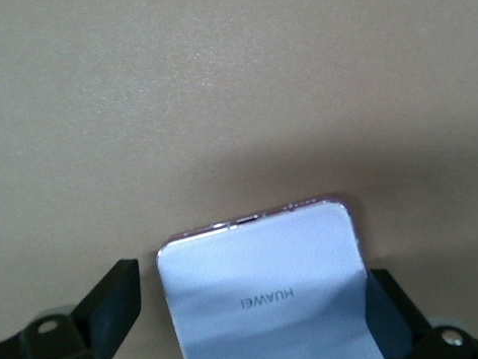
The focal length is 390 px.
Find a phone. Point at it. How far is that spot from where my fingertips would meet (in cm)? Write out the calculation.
Where the fingertips would meet: pixel (258, 272), depth ~ 16.4 cm
Phone: pixel (264, 287), depth ~ 14.6 cm
Forward = object depth - fingertip depth = 14.6 - 16.4 = -1.8 cm
Right of the fingertips ~ 0.4 cm
Down from the fingertips ~ -0.1 cm
Total distance = sqrt(forward**2 + right**2 + down**2) = sqrt((-1.8)**2 + 0.4**2 + (-0.1)**2) = 1.8 cm
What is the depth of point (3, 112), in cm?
16.2
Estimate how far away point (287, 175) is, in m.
0.160
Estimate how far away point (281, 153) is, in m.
0.160
